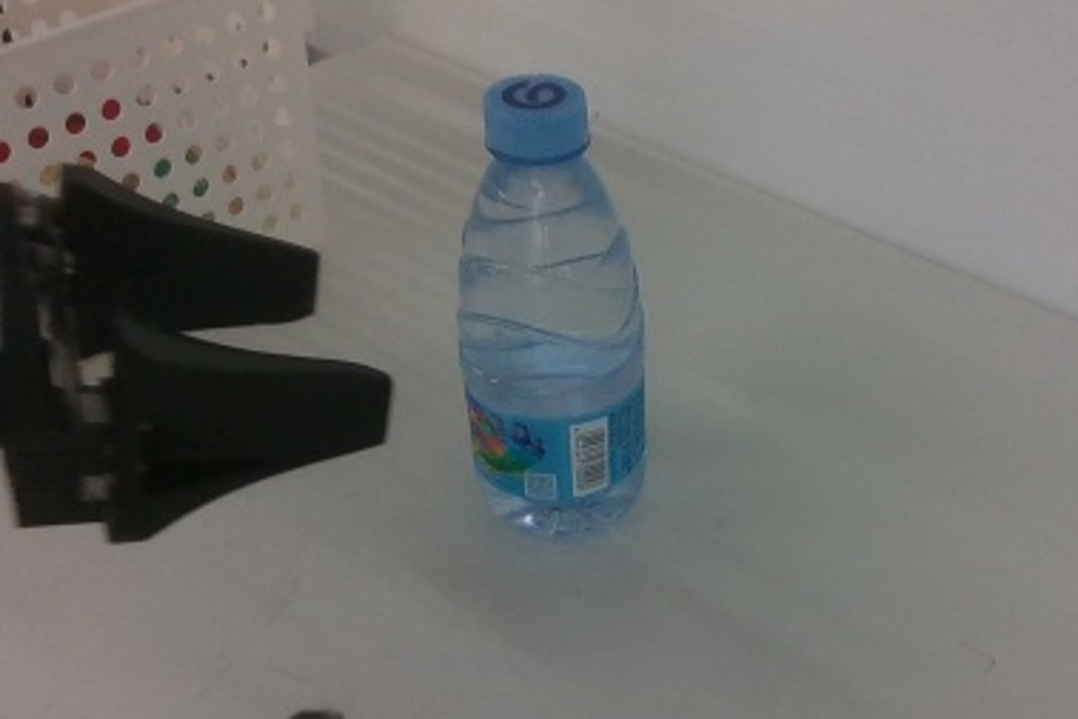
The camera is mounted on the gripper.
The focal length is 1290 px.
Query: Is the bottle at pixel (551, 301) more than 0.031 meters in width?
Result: yes
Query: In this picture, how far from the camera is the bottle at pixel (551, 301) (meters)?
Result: 0.412 meters, roughly.
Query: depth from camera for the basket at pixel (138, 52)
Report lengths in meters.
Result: Depth: 0.506 meters.
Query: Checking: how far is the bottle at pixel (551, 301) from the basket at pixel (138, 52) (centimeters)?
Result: About 22.3 centimeters apart.
